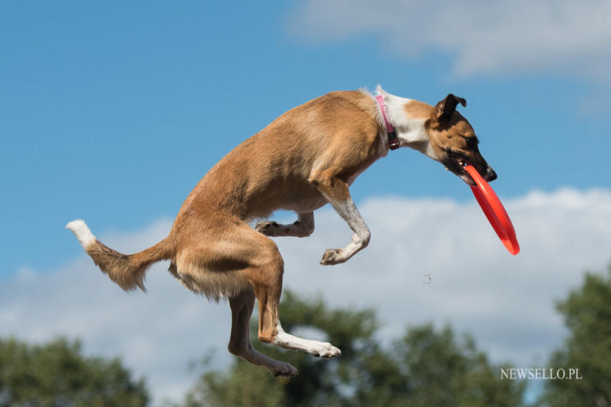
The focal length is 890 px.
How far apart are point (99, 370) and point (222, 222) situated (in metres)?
51.0

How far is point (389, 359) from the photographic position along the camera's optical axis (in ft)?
220

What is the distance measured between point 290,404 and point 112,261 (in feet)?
189

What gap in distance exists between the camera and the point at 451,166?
11312mm

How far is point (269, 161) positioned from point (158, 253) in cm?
167

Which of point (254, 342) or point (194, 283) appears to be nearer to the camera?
point (194, 283)

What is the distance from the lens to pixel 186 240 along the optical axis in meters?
10.1

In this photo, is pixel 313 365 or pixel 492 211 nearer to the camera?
pixel 492 211

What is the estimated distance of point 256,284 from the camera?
9891mm

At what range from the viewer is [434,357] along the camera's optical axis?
68625 mm

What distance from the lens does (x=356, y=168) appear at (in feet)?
34.6

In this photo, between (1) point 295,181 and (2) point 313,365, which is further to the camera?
(2) point 313,365

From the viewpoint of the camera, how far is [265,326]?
9.89 m

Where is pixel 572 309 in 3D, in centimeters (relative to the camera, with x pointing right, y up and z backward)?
(1921, -760, -6378)

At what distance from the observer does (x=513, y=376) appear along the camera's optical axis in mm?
59344

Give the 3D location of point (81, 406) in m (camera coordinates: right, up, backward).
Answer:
(-14.38, -13.06, -56.94)

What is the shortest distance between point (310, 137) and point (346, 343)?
5880cm

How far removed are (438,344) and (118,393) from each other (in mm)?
25338

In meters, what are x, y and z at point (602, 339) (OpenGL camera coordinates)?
(20.76, -9.49, -61.94)

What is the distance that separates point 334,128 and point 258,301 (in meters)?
2.29

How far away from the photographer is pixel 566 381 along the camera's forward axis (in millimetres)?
59219
